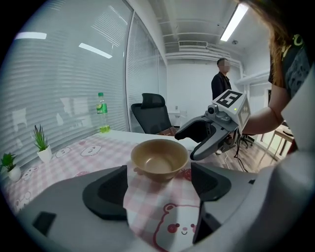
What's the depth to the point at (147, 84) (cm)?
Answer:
The depth is 104.5 centimetres.
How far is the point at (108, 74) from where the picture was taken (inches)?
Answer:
Depth: 16.7 inches.
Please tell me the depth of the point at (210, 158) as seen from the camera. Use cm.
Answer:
Somewhere near 18.7 centimetres.
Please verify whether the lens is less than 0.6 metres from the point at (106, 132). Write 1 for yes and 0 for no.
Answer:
1
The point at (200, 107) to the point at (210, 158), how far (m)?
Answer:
It's about 2.787 metres.
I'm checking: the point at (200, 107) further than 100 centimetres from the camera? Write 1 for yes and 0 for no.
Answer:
1
